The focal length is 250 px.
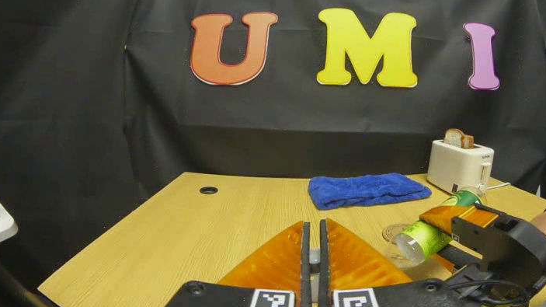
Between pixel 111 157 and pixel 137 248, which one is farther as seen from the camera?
pixel 111 157

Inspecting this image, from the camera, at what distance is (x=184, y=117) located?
0.77 meters

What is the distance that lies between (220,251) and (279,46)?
2.154 ft

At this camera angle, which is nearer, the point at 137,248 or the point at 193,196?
the point at 137,248

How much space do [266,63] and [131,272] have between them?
70.2cm

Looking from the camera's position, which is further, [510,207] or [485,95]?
[485,95]

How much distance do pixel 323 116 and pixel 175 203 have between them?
19.25 inches

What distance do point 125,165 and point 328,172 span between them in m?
0.69

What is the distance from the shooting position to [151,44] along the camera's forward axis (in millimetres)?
723

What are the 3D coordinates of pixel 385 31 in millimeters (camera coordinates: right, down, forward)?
(350, -435, 637)

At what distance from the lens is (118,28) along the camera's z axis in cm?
64.3

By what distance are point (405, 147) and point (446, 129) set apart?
16.4cm

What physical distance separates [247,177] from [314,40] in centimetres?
53.0

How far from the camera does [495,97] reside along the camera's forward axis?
0.60m

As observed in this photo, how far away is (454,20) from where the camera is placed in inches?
22.71

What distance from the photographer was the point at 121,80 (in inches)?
28.31

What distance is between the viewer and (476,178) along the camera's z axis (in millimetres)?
480

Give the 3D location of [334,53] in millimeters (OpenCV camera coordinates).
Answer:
(182, -345, 679)

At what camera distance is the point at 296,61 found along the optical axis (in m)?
0.70

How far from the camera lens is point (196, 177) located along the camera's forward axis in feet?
2.48

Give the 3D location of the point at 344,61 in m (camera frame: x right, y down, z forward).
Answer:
(0.213, -0.314, 0.680)
